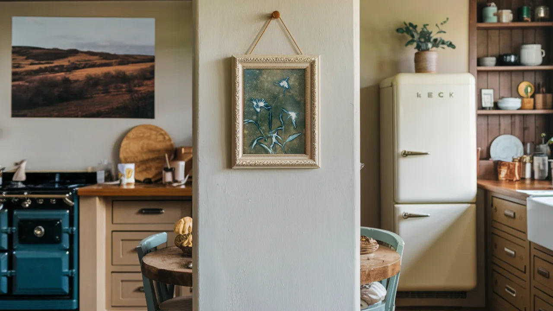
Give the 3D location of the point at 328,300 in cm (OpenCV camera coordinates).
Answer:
(19, 54, 187)

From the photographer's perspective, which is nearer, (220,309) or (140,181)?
(220,309)

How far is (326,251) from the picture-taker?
187 cm

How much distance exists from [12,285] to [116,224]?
2.70 ft

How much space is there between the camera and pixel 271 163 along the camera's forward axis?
1.84 meters

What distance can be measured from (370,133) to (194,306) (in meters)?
2.60

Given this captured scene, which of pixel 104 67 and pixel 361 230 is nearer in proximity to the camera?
pixel 361 230

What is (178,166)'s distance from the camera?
12.8ft

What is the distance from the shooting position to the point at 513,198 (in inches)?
130

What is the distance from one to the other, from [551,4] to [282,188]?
136 inches

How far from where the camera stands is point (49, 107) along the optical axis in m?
4.20

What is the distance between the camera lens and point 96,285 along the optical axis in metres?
3.55

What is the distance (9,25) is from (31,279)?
2.12m

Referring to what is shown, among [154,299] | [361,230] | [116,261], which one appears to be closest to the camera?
[154,299]

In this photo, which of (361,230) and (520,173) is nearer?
(361,230)

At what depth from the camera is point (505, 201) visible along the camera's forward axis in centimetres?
346

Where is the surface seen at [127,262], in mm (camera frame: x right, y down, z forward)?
(-1076, 773, 3621)

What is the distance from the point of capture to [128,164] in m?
3.91

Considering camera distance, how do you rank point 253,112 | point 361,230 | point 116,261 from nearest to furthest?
point 253,112 < point 361,230 < point 116,261

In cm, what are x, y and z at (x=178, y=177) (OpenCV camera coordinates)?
(-76, 17, 390)

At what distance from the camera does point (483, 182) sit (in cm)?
394

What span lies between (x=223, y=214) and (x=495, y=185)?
2.57m

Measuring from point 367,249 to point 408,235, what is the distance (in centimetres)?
139
